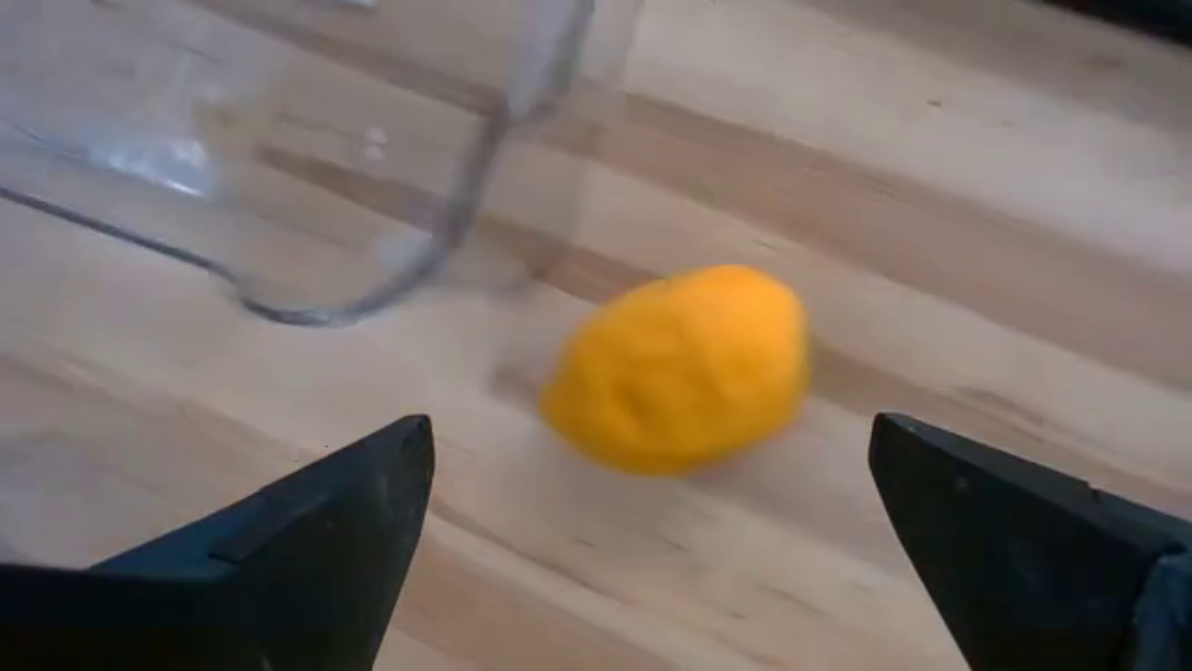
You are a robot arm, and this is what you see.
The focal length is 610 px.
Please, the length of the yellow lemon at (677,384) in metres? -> 0.078
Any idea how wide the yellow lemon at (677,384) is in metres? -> 0.050
